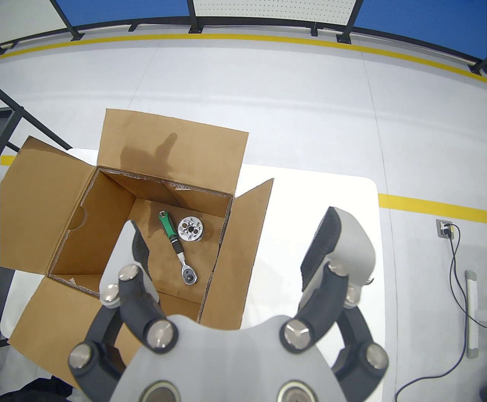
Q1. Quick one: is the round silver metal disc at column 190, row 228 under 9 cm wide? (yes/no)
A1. Yes

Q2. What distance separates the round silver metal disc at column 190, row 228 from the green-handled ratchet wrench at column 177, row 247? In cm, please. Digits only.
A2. 6.2

